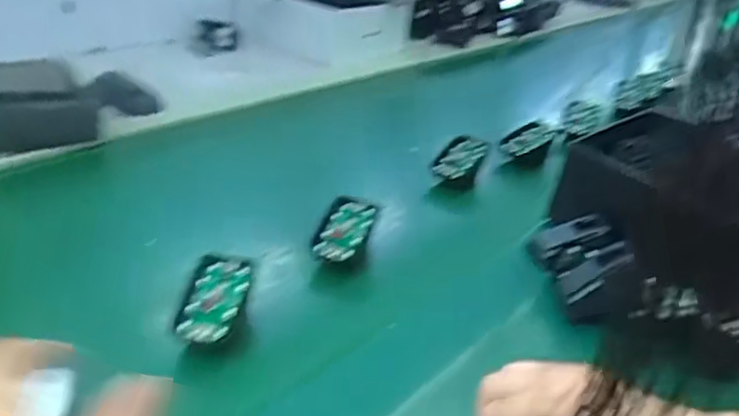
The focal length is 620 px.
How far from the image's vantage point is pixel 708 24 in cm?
198.0

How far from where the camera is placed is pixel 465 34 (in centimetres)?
123.8

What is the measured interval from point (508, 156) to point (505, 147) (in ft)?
0.04

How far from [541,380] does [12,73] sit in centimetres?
63.7

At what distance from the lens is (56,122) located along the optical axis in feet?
2.05

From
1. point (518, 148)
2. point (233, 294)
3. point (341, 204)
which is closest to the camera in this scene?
point (233, 294)

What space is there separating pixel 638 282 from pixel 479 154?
0.839ft

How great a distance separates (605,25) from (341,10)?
0.94 m

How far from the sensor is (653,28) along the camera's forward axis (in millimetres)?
1785

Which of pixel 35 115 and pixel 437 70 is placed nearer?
pixel 35 115

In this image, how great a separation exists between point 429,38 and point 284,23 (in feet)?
0.94

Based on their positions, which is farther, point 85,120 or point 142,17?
point 142,17

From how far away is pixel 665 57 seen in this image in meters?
1.85

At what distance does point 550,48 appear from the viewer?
135.9 cm

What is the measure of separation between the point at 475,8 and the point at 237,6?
487 millimetres

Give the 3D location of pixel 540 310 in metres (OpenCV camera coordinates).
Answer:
(0.135, 0.080, 0.486)

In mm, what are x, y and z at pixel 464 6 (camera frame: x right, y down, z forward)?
(187, -398, 1220)

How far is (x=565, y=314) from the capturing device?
0.48 metres

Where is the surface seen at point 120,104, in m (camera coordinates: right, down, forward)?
(-0.292, -0.121, 0.726)

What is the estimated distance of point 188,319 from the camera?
421 mm

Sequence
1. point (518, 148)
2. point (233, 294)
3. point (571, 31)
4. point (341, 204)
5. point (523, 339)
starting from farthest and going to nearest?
point (571, 31) → point (518, 148) → point (341, 204) → point (523, 339) → point (233, 294)

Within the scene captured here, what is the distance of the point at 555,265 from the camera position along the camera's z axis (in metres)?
0.54

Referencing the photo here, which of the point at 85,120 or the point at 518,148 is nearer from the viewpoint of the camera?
the point at 85,120
